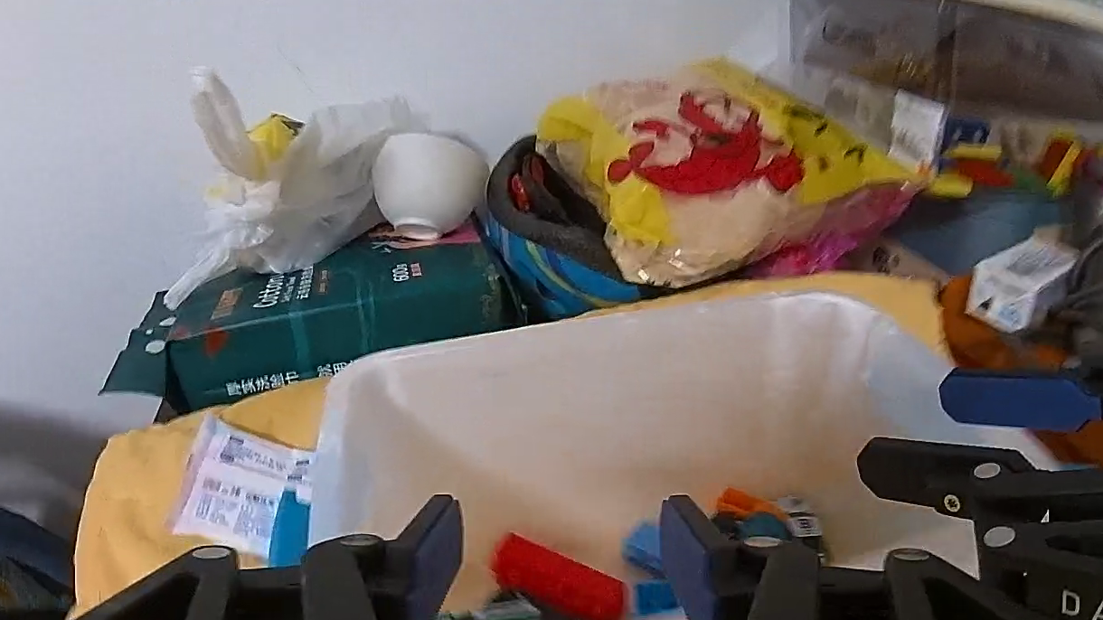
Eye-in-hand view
Operator: Which would a vertical shutter slit moving right-to-left across the frame expose last, the red block at [558, 576] or the green pack?
Robot: the green pack
Operator: For someone facing the camera, would it be right to tell them the red block at [558, 576] is on their right compared to the green pack?
Robot: no
Operator: Pulling the yellow bag at [731, 167] toward the side edge of the photo it's farthest from: left or right?
Robot: left
